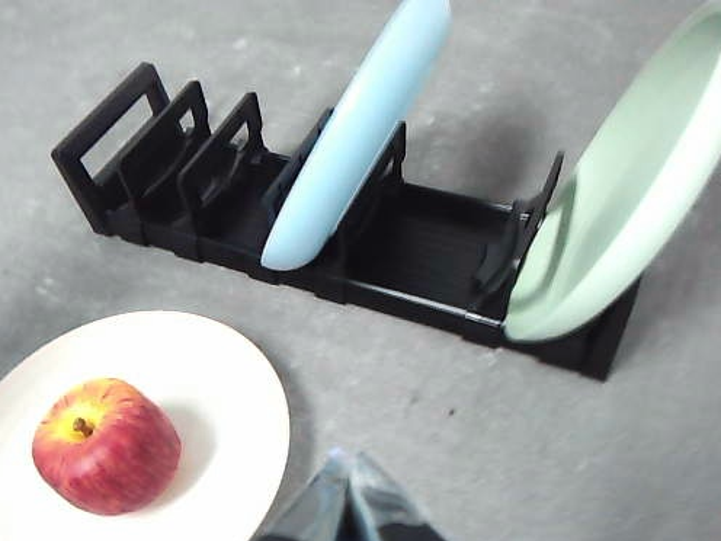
Input: Would the test x < width / 2 evaluate to true for the apple at [106, 450]?
Output: Yes.
Input: Which of the image's two halves, left or right, should you print if you want the apple at [106, 450] in the print?
Output: Left.
